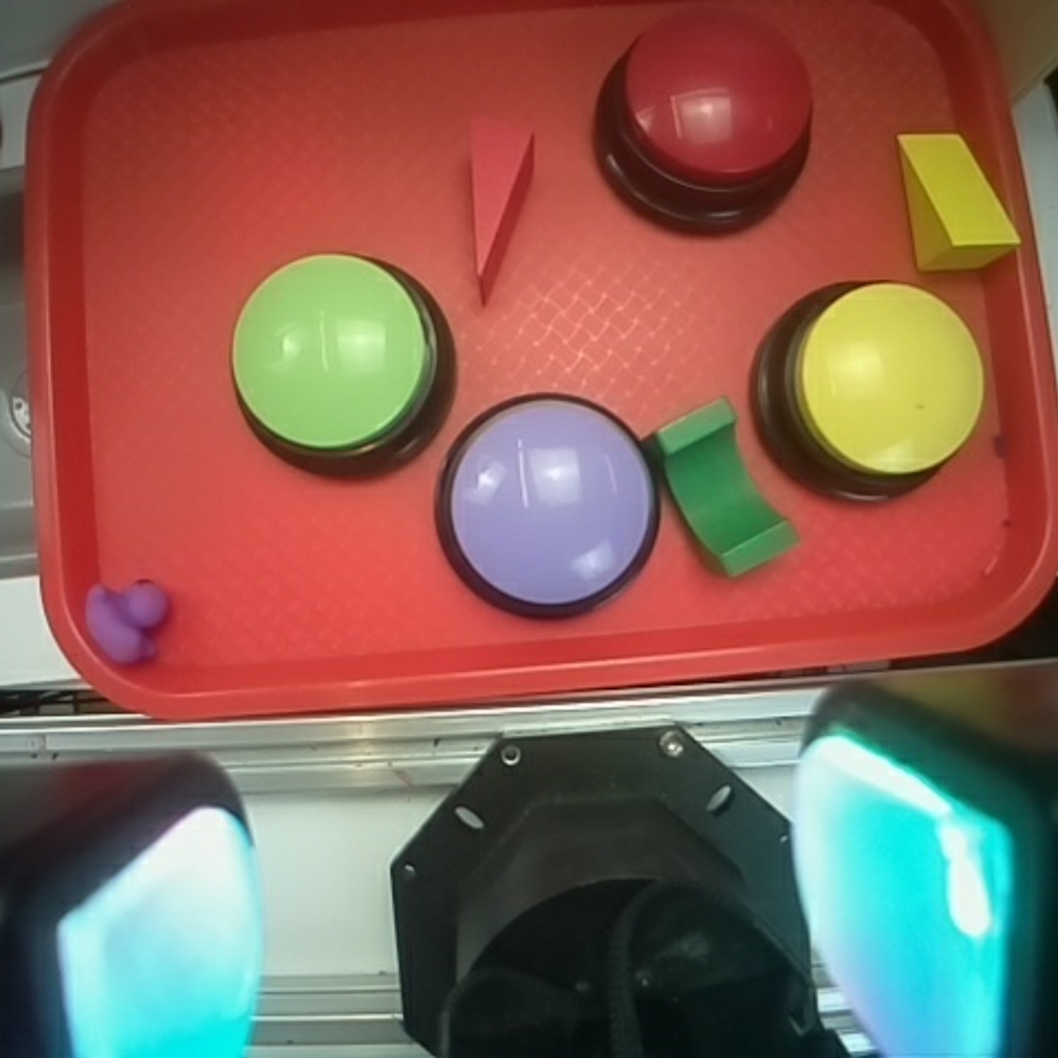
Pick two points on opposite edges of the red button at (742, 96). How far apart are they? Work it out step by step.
Physical span ≈ 6.8 cm
Endpoints: (627, 96), (810, 96)
Span in pixels = 810 − 627 = 183 px
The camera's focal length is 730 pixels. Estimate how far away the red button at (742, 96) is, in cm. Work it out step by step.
Depth = focal length × physical span ÷ span in pixels = 730 × 6.8 ÷ 183 = 27.1 cm
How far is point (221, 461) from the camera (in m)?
0.285
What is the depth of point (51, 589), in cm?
26.9
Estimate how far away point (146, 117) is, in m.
0.291
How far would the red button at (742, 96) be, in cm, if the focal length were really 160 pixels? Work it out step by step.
Depth = focal length × physical span ÷ span in pixels = 160 × 6.8 ÷ 183 = 5.9 cm
